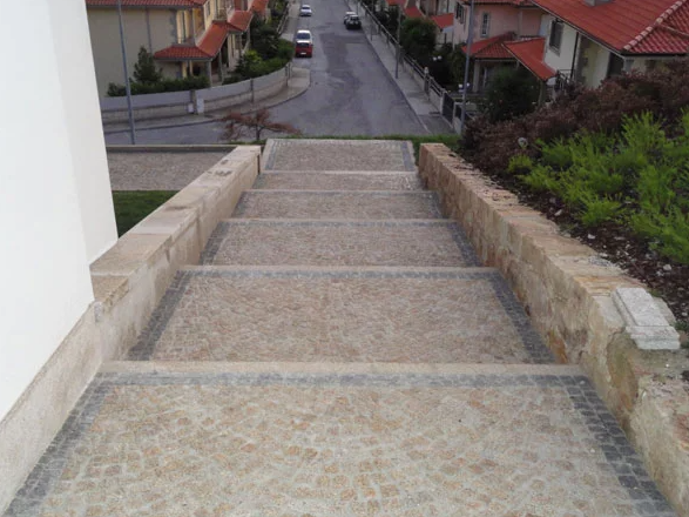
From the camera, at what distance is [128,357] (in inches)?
227

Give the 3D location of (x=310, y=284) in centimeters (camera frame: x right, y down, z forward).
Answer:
(-39, 30, 740)

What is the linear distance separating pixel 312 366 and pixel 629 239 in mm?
3174

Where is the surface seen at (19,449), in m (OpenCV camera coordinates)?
(-1.89, 1.11, 3.71)

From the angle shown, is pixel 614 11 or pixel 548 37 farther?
pixel 548 37

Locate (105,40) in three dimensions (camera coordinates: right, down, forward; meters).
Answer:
(-13.93, -12.66, 37.27)

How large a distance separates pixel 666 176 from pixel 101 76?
37.7m

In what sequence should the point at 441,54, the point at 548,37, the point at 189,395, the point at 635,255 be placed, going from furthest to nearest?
the point at 441,54 > the point at 548,37 > the point at 635,255 > the point at 189,395

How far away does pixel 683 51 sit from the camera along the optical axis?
59.0 ft

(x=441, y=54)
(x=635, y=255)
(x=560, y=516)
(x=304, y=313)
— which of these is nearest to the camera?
(x=560, y=516)

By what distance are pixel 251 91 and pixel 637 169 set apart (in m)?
34.8

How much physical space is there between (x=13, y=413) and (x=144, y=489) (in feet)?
2.85

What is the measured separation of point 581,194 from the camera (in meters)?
6.85

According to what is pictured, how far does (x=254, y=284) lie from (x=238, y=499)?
3926 millimetres

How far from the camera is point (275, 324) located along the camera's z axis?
6473mm

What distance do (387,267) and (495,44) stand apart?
3378 centimetres

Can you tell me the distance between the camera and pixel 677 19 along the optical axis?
62.9ft

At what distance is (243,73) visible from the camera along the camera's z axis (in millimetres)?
42229

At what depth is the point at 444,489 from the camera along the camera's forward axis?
375 centimetres

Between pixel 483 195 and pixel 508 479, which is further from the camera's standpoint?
pixel 483 195

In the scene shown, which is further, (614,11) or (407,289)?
(614,11)

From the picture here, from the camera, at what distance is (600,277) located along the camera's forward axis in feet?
17.4

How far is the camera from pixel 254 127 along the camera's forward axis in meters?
31.1
